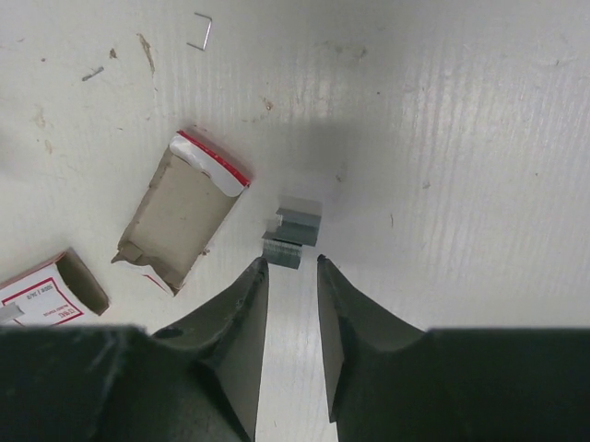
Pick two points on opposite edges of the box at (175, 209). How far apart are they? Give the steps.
True span ≈ 3.9 cm
Opposite edges: (146, 193), (215, 232)
Apparent span = √((215 − 146)² + (232 − 193)²) = 79 px
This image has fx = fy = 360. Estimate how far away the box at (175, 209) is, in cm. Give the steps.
Distance = focal length × true span ÷ apparent span = 360 × 3.9 ÷ 79 = 17.8 cm
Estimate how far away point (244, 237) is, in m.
0.175
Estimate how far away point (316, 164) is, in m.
0.157
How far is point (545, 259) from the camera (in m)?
0.154
